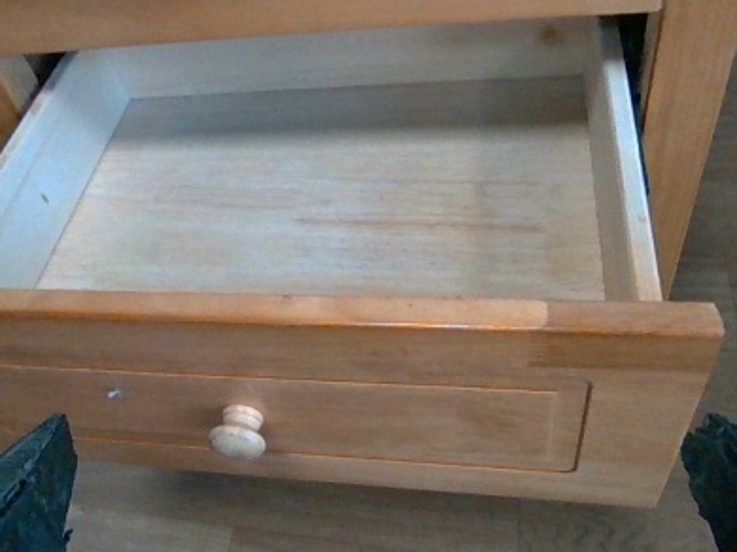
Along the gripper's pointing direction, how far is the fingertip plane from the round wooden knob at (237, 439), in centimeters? 16.8
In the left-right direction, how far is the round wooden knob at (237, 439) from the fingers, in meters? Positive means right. -0.039
